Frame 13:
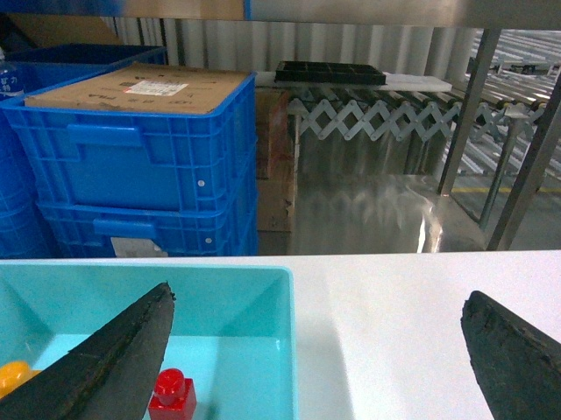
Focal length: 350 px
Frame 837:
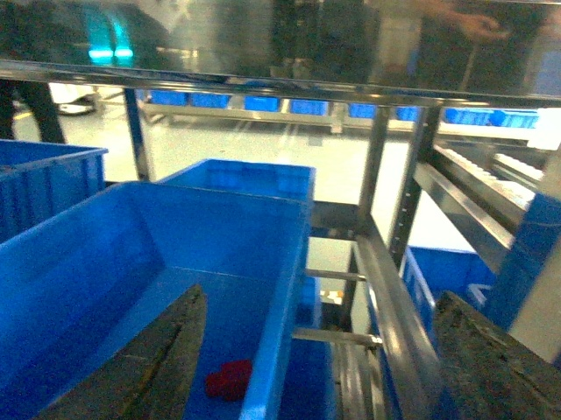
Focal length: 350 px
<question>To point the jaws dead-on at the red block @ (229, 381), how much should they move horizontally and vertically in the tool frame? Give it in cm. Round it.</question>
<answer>Left: 7 cm, down: 29 cm.</answer>
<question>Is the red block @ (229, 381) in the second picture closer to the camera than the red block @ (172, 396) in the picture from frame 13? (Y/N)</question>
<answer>N.</answer>
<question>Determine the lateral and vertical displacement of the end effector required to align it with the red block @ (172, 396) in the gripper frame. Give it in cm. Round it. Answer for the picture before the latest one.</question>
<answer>Left: 10 cm, down: 20 cm.</answer>
